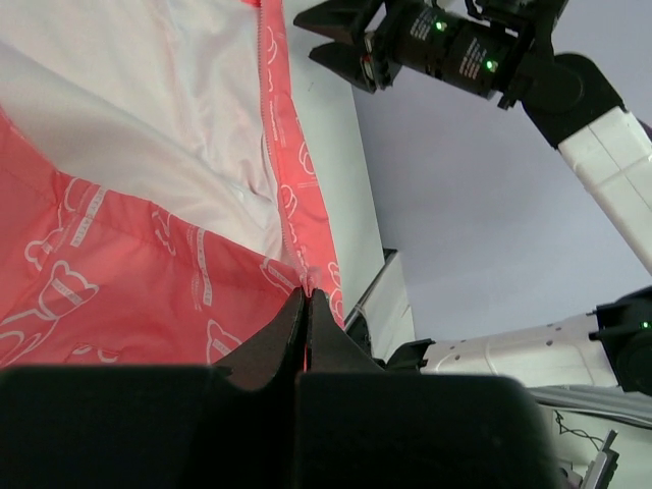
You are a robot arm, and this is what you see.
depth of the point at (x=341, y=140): 60.6 cm.
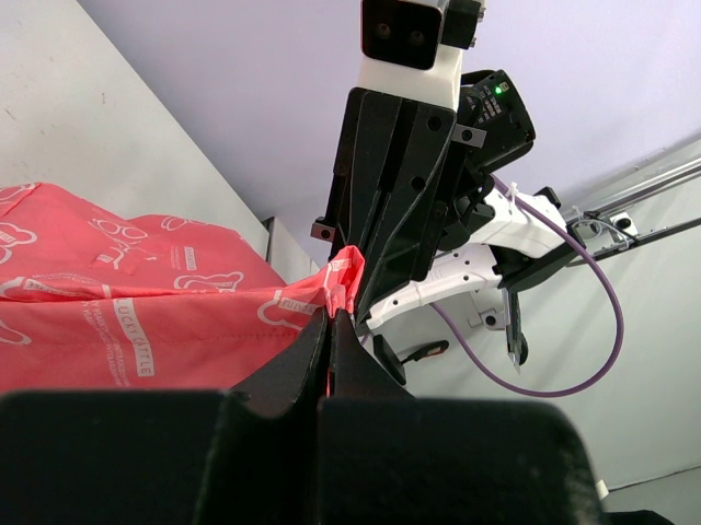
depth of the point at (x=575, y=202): 91.8 cm.
